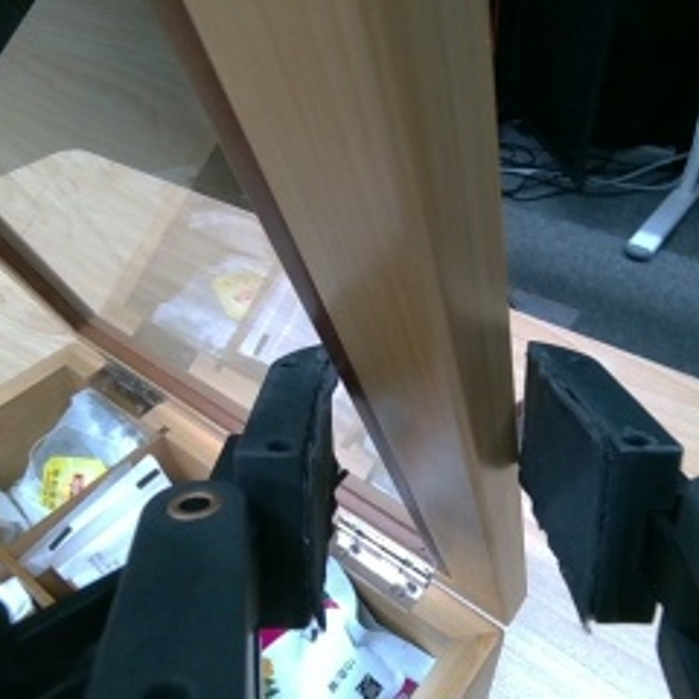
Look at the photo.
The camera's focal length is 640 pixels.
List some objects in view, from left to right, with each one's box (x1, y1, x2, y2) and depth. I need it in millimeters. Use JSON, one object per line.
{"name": "clear plastic bag", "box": [12, 387, 146, 524], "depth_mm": 264}
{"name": "white packet", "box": [52, 516, 137, 588], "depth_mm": 233}
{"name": "white packet", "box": [259, 559, 434, 699], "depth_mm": 200}

